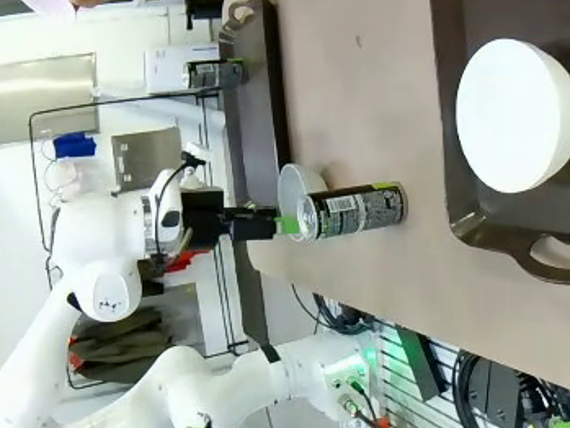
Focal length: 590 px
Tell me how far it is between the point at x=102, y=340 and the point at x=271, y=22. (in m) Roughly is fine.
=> 3.94 m or so.
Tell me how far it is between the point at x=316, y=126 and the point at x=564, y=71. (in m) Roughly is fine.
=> 0.51 m or so.
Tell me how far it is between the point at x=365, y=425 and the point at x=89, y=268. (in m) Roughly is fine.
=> 0.62 m or so.
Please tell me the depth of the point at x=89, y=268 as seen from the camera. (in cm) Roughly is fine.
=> Somewhere near 76 cm.
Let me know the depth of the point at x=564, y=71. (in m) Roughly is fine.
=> 0.38 m from the camera.
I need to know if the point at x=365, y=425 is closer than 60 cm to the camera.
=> No.
